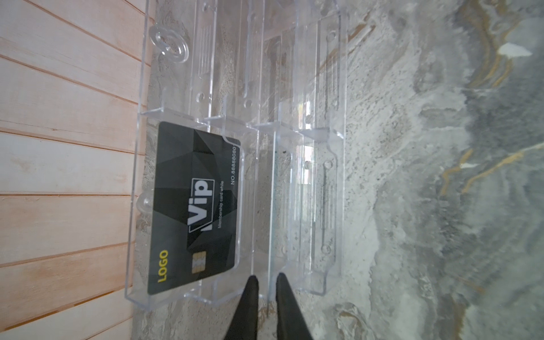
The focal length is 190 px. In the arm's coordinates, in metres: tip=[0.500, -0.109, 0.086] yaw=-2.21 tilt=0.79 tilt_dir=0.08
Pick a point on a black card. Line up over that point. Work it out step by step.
Black card: at (195, 196)
Spot straight below the gripper: (313, 250)
Offset right in the picture ≈ -0.045 m
Offset up in the picture ≈ 0.041 m
Picture right, in the arm's axes = (cos(yaw), sin(yaw)) = (cos(-2.21), sin(-2.21)) = (-0.597, -0.803)
Picture up, in the arm's axes = (-sin(yaw), cos(yaw)) = (0.803, -0.597)
Move = offset right · picture right + offset up · picture up = -0.045 · (-0.597, -0.803) + 0.041 · (0.803, -0.597) = (0.060, 0.012) m
Target = tip + move = (0.500, -0.109) + (0.060, 0.012) = (0.560, -0.097) m
Length of the move = √(0.060² + 0.012²) = 0.061 m
Lined up before moving (within 0.02 m)? 0.061 ≥ 0.02, so no
